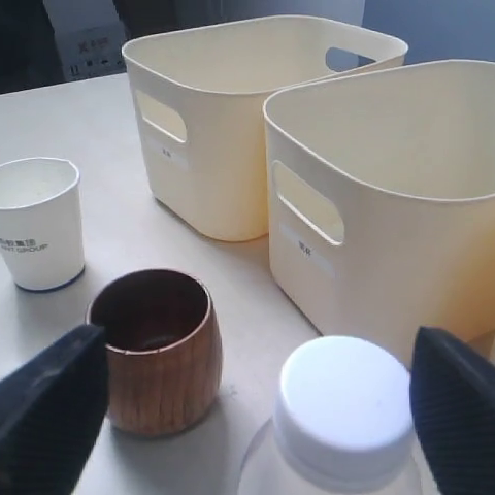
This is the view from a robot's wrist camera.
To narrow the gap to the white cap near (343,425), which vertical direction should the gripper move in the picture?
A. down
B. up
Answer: A
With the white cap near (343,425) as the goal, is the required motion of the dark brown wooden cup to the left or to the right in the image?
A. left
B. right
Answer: B
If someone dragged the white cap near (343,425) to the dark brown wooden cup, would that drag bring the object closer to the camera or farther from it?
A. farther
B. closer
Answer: A
